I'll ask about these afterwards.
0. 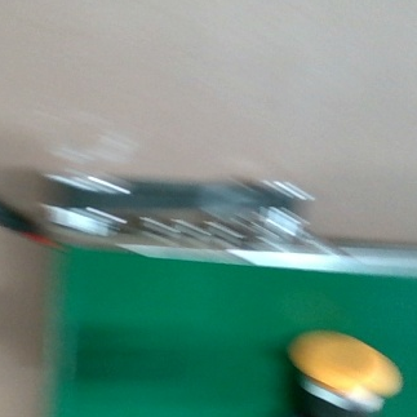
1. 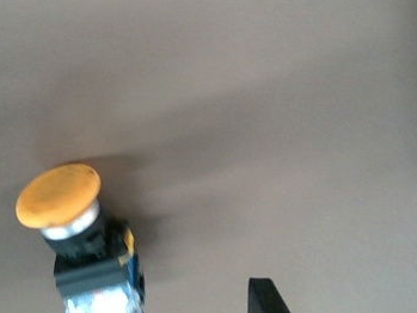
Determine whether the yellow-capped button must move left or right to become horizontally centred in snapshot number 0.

left

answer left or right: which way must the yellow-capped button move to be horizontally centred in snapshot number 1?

right

